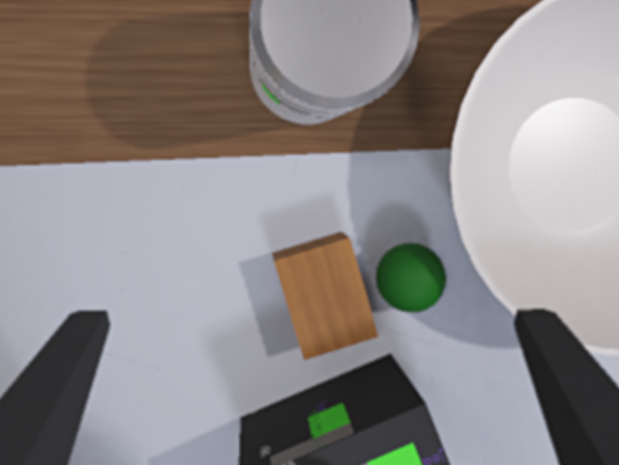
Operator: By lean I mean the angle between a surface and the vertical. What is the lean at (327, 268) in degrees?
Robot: 90 deg.
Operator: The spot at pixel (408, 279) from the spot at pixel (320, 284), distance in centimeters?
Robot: 5 centimetres.
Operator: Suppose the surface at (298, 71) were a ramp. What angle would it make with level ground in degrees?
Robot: 1 deg.
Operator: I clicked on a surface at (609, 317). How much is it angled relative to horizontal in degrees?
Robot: 61 deg.
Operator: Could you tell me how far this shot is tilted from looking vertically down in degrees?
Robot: 9 deg.
